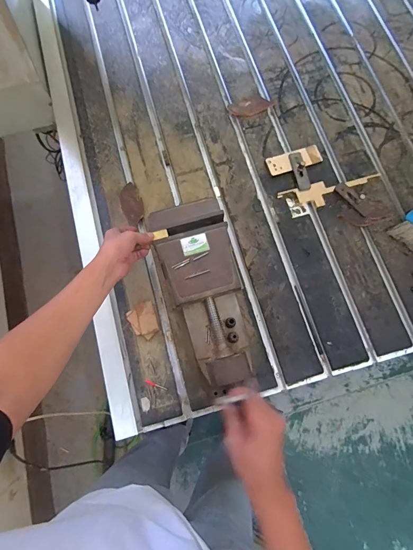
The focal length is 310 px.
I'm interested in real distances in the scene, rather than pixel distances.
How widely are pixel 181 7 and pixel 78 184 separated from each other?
630 mm

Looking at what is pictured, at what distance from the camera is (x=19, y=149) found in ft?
5.029

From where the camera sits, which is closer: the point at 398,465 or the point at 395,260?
the point at 395,260

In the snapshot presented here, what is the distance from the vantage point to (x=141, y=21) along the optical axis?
2.899 ft

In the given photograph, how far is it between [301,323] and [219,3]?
94.0 centimetres

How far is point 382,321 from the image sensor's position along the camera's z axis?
0.653m

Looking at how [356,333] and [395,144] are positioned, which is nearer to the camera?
[356,333]

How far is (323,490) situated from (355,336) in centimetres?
95.3

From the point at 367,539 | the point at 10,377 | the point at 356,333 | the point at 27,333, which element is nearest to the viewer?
the point at 10,377

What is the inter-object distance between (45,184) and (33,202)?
0.368 ft

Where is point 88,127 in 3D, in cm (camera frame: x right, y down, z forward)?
(-30.4, -38.1, 79.2)

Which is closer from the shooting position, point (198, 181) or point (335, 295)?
point (335, 295)

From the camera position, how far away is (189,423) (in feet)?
4.076

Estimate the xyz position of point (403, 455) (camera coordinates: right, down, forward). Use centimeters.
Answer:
(80.9, 74.2, 125.9)

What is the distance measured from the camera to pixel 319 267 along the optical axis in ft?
2.259

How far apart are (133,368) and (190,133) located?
1.912 feet

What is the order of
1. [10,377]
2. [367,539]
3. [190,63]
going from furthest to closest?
[367,539] > [190,63] > [10,377]

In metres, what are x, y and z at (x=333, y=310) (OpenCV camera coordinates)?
(0.276, 0.076, 0.664)

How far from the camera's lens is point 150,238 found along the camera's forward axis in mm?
579

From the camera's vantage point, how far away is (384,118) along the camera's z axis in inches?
30.86

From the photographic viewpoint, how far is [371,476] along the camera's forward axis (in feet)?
4.071

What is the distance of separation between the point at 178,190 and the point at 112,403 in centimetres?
49.6

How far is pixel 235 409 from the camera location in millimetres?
408
